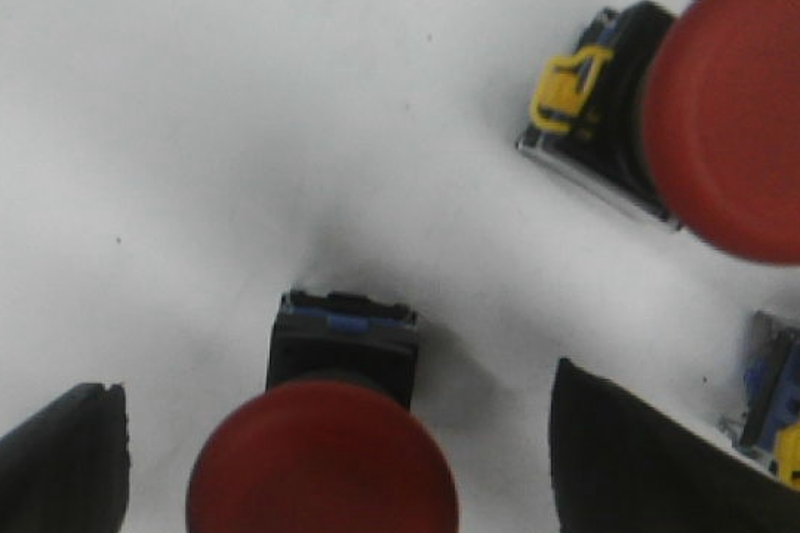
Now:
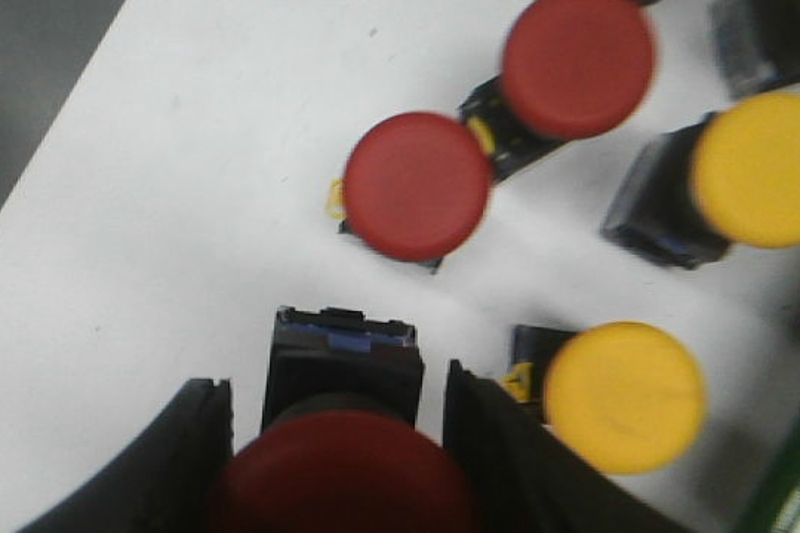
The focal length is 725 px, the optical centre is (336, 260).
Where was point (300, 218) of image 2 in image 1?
[446, 105]
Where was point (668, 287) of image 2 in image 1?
out of view
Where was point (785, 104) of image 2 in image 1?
out of view
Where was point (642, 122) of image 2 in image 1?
out of view
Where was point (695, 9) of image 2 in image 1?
out of view
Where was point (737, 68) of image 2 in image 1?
out of view
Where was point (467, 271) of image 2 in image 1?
hidden
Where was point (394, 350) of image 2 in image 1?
on the gripper
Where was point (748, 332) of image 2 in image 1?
out of view
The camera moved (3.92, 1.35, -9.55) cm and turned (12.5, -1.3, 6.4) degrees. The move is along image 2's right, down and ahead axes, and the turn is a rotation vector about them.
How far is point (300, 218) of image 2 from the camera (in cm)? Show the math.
In image 1: (446, 105)
Lens distortion: small
With the camera's turn undone = (446, 105) rotated by (-12.5, 1.3, -6.4) degrees = (451, 253)
Disparity in x = 451 - 300 = 151 px
Pixels from centre = 451 - 336 = 115 px
Depth = (focal length · move right - pixels from centre · move ahead) / disparity = (725 · 3.92 - 115 · (-9.55)) / 151 = (2842 - (-1098.25)) / 151 = 3940.25 / 151 = 26.1 cm
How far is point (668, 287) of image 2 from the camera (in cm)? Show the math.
In image 1: out of view, so can't triangulate
Estimated depth ≈ 25.2 cm
